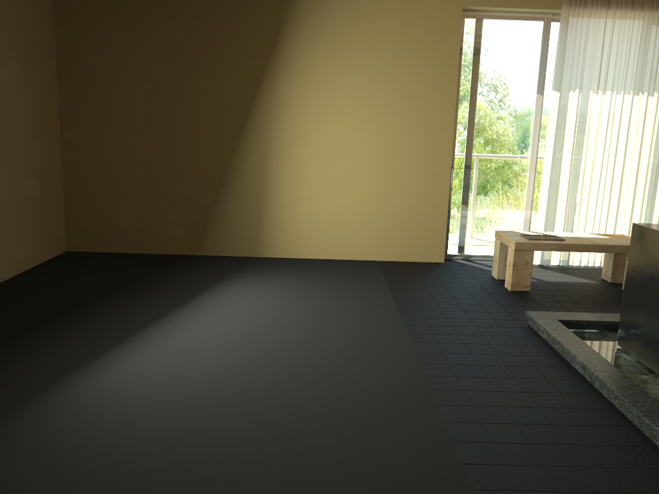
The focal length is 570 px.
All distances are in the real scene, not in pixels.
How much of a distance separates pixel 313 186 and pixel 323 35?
4.38ft

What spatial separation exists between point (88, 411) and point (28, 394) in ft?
1.14

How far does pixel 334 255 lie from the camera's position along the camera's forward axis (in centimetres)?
542

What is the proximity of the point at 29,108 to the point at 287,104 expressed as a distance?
6.95 feet

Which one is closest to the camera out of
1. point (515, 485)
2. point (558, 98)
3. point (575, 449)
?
point (515, 485)

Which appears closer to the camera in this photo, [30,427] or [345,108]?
[30,427]

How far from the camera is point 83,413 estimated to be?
241cm

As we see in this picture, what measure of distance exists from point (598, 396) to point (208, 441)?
182cm

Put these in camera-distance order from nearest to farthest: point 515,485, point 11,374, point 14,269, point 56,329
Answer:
point 515,485
point 11,374
point 56,329
point 14,269

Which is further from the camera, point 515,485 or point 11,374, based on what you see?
point 11,374

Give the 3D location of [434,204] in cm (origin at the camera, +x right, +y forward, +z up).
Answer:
(98, 534, 31)

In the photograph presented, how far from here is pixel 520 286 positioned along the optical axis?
451 cm

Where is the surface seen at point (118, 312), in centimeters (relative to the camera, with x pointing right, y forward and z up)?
(-137, 369, -48)

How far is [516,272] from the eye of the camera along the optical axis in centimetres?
449

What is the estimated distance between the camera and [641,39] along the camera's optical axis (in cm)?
504

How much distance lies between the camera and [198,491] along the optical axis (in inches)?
75.5

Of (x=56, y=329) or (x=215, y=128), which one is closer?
(x=56, y=329)

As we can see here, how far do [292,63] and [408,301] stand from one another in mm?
2397

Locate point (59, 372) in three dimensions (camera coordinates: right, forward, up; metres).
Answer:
(-1.32, 2.79, -0.66)

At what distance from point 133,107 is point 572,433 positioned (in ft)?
14.4

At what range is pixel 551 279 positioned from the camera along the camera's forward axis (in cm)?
494

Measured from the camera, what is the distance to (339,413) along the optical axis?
2482mm

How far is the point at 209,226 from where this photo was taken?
535cm
